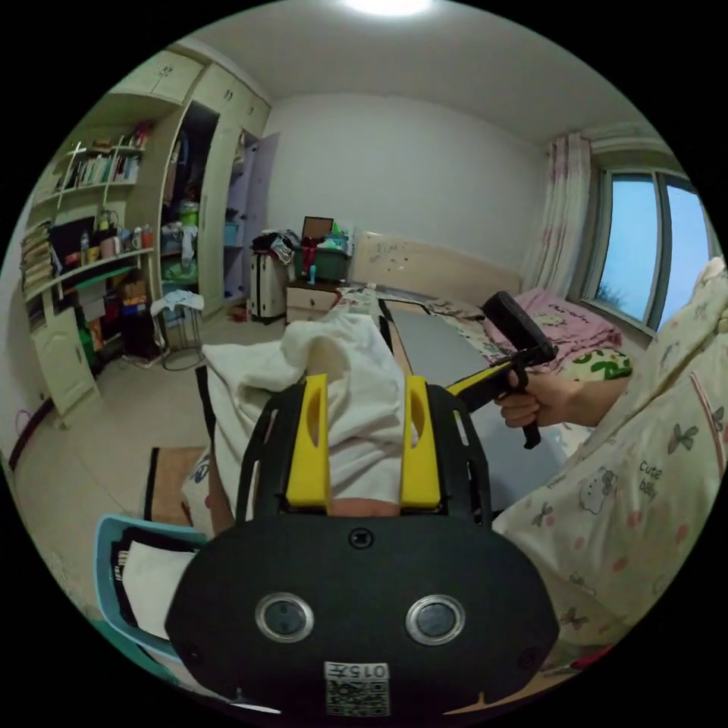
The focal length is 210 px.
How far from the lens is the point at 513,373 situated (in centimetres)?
19.2
